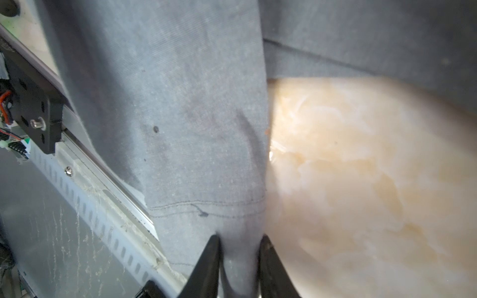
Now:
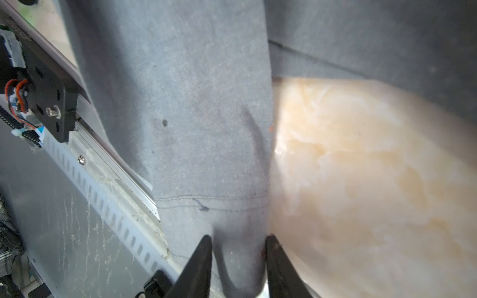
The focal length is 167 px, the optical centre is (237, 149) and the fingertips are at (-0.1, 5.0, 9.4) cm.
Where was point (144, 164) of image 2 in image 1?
[134, 172]
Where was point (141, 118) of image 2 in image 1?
[129, 125]
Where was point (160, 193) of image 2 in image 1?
[155, 202]
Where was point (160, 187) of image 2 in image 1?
[155, 196]
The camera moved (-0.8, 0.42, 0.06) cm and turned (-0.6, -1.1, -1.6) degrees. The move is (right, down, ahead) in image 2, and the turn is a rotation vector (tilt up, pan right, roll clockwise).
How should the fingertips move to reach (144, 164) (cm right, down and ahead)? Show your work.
Match in image 1: (134, 172)
Lens distortion: small
Without the rotation = (134, 172) rotated by (0.6, 1.1, 1.6) degrees = (138, 167)
Disparity in x = 138 − 144 = -6 px, too small to triangulate
Depth by eye ≈ 12.0 cm
Right of the camera = (x − centre x) × depth / focal length = (144 − 237) × 12.0 / 167 = -6.7 cm
Down from the camera = (y − centre y) × depth / focal length = (164 − 149) × 12.0 / 167 = 1.1 cm
Offset = (right, down, depth) − fingertips = (-6.7, 1.1, 12.0) − (-0.1, 5.0, 9.4) = (-6.6, -3.9, 2.6) cm
Would the fingertips close on that exact spot? no
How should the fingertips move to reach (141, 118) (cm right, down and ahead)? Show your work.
Match in image 1: (129, 125)
Lens distortion: small
Without the rotation = (129, 125) rotated by (0.6, 1.1, 1.6) degrees = (134, 121)
Disparity in x = 134 − 141 = -7 px, too small to triangulate
Depth by eye ≈ 10.7 cm
Right of the camera = (x − centre x) × depth / focal length = (141 − 237) × 10.7 / 167 = -6.2 cm
Down from the camera = (y − centre y) × depth / focal length = (118 − 149) × 10.7 / 167 = -2.0 cm
Offset = (right, down, depth) − fingertips = (-6.2, -2.0, 10.7) − (-0.1, 5.0, 9.4) = (-6.1, -7.0, 1.3) cm
Would the fingertips close on that exact spot? no
